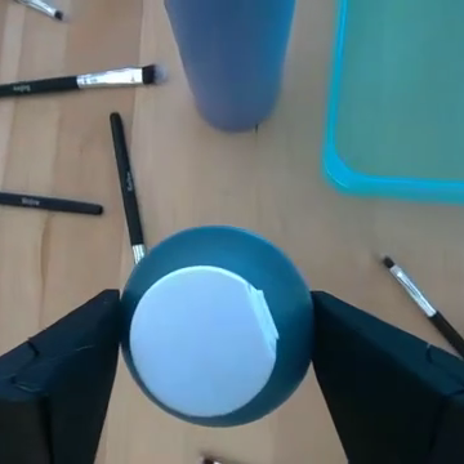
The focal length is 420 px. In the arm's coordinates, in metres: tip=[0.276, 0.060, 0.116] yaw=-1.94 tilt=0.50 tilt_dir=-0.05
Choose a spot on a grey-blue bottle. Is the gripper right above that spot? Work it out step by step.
Grey-blue bottle: at (231, 32)
Spot straight below the gripper: (212, 309)
Error right in the picture ≈ 0.007 m
Error up in the picture ≈ 0.091 m
Picture right, in the arm's axes = (cos(yaw), sin(yaw)) = (cos(-1.94), sin(-1.94)) = (-0.361, -0.933)
Picture up, in the arm's axes = (-sin(yaw), cos(yaw)) = (0.933, -0.361)
Move = error right * picture right + error up * picture up = 0.007 * (-0.361, -0.933) + 0.091 * (0.933, -0.361) = (0.082, -0.039) m
Goal = tip + move = (0.276, 0.060) + (0.082, -0.039) = (0.358, 0.021) m
Length of the move = sqrt(0.082^2 + (-0.039)^2) = 0.091 m
Lined up (within 0.02 m)? 0.091 >= 0.02, so no
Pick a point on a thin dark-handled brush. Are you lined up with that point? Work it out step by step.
Thin dark-handled brush: at (128, 76)
Spot straight below the gripper: (212, 309)
Error right in the picture ≈ -0.058 m
Error up in the picture ≈ 0.133 m
Picture right, in the arm's axes = (cos(yaw), sin(yaw)) = (cos(-1.94), sin(-1.94)) = (-0.361, -0.933)
Picture up, in the arm's axes = (-sin(yaw), cos(yaw)) = (0.933, -0.361)
Move = error right * picture right + error up * picture up = -0.058 * (-0.361, -0.933) + 0.133 * (0.933, -0.361) = (0.145, 0.006) m
Goal = tip + move = (0.276, 0.060) + (0.145, 0.006) = (0.421, 0.066) m
Length of the move = sqrt(0.145^2 + 0.006^2) = 0.145 m
Lined up (within 0.02 m)? 0.145 >= 0.02, so no
